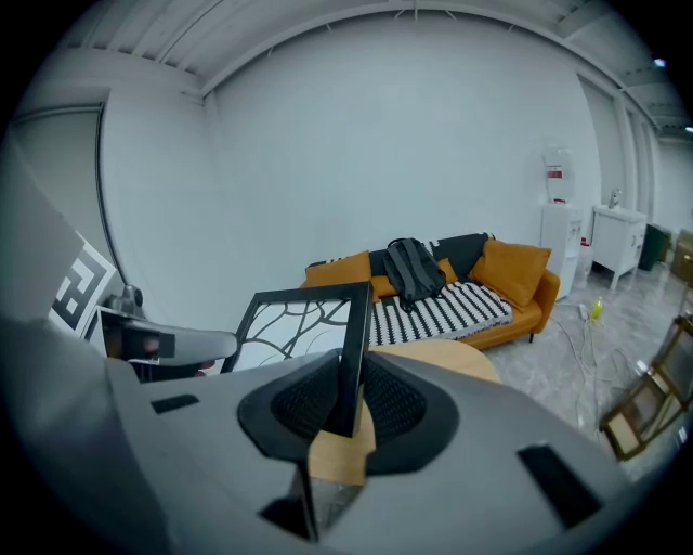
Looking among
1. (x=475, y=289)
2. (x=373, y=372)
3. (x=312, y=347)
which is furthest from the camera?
(x=475, y=289)

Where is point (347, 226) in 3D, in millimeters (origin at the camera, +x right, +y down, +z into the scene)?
(-25, -370, 1220)

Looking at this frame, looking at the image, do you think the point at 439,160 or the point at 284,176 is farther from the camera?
the point at 284,176

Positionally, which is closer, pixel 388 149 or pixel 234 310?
pixel 388 149

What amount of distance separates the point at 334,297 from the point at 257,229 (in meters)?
1.525

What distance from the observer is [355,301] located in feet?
0.416

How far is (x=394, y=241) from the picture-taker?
1.157m

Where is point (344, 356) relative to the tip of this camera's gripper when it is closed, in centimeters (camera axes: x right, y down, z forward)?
(0.3, 0.7, 0.5)

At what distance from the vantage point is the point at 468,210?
1030mm

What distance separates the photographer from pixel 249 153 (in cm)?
109.3

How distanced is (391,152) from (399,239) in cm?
63.7

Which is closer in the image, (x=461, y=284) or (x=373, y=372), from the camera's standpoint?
(x=373, y=372)

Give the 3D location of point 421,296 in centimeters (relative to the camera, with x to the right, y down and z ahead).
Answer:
(44.2, 13.8, 95.6)

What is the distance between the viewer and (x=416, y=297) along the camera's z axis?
0.952 m

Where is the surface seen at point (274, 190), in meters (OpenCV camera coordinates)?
(-0.628, -0.695, 1.193)

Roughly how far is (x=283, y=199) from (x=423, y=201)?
109.8 cm

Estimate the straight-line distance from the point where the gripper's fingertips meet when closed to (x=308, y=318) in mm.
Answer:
44

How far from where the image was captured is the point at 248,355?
13.1cm

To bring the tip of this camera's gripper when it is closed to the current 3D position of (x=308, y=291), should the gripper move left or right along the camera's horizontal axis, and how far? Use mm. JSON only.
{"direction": "left", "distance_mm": 32}

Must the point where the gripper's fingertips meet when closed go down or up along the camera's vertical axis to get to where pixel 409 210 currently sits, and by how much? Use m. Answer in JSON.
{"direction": "up", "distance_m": 0.518}

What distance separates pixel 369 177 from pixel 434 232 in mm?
634

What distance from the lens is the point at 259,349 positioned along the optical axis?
0.132 meters

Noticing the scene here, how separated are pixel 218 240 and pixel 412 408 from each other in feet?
5.543

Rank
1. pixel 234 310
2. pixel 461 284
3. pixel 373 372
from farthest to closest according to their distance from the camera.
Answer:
pixel 234 310 > pixel 461 284 > pixel 373 372

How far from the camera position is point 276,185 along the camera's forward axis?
1.177 m

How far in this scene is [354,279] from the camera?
1.114 metres

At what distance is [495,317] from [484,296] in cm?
18.2
